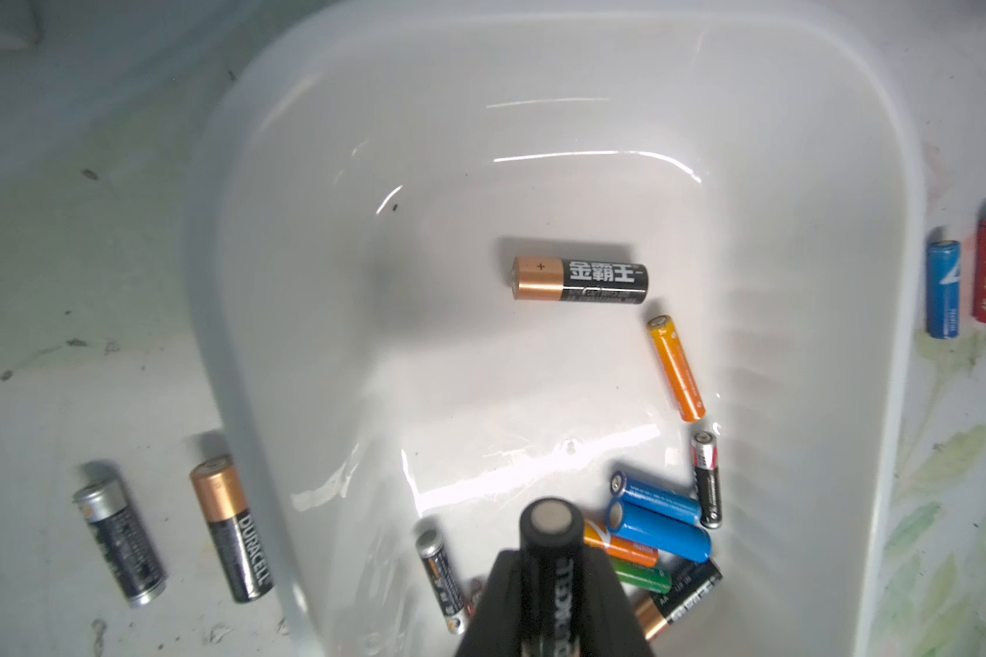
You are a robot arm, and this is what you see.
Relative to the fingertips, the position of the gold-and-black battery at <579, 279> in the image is higher.
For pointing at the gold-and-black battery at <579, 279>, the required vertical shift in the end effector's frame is up.
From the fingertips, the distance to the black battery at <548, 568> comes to 1.8 centimeters.
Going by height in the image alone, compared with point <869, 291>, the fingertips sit lower.
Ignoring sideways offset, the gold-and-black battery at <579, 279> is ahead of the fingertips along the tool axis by 6.4 centimeters.
